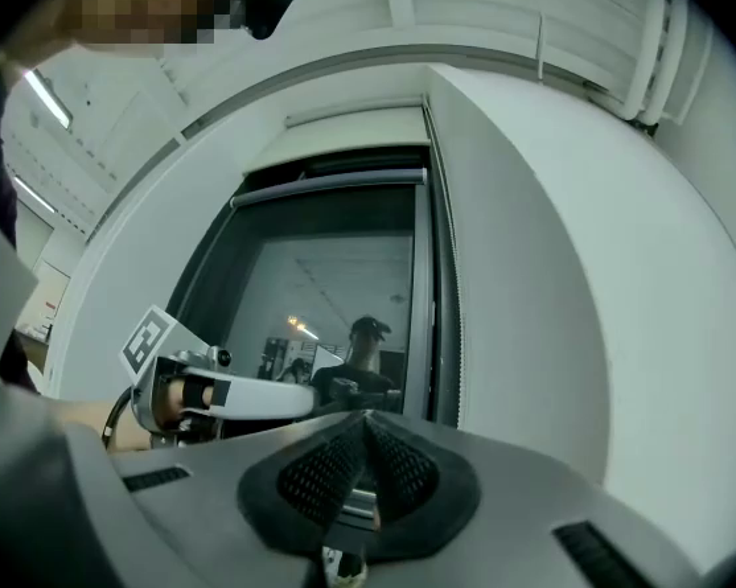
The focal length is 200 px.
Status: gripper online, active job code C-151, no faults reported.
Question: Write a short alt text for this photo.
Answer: A wide-angle view past a dark gripper towards a window recessed in a white wall, with a person in a cap reflected in the glass.

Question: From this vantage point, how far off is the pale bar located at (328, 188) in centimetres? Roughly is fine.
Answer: 56

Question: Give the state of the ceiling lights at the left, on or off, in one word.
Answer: On

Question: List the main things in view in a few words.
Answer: window, white walls, ceiling lights, pipes, gripper, square marker

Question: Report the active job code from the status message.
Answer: The active job code is C-151.

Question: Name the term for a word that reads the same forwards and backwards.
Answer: A palindrome

